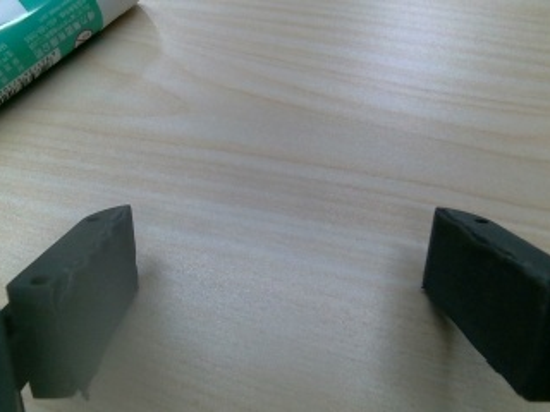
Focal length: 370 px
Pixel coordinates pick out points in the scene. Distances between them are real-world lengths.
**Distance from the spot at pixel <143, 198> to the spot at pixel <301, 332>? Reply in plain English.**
~6.2 centimeters

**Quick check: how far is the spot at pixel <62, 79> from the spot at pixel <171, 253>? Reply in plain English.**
Straight line: 8.5 centimeters.

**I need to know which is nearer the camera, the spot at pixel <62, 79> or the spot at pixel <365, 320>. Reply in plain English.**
The closer one is the spot at pixel <365, 320>.

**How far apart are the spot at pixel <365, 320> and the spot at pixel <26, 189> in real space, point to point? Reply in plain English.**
Straight line: 10.9 centimeters.

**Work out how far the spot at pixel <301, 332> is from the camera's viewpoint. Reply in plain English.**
9.9 centimeters.

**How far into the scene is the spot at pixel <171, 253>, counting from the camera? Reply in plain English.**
I'd say 10.6 centimeters.

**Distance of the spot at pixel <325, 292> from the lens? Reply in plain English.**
That's 10.4 centimeters.

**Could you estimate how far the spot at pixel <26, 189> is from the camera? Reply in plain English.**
That's 11.3 centimeters.

